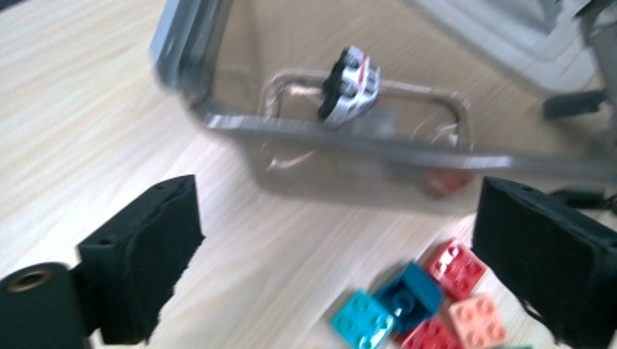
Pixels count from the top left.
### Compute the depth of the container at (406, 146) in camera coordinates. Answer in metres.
0.134m

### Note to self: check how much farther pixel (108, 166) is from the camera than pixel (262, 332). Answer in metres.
0.036m

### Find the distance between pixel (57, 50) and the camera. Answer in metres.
0.294m

